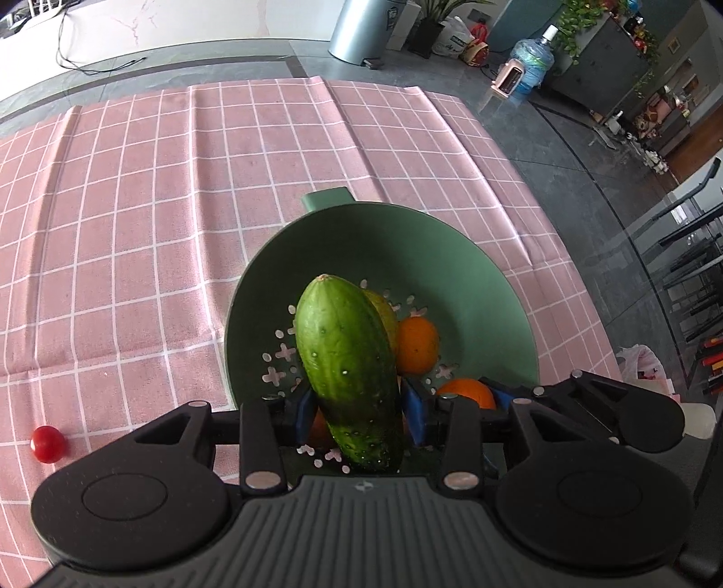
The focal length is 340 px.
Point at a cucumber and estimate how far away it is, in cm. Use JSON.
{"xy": [350, 367], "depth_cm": 10.7}
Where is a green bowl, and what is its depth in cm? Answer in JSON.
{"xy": [475, 272], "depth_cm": 23.5}
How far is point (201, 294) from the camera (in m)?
0.23
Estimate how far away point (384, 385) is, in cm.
11.6
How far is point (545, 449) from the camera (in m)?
0.06
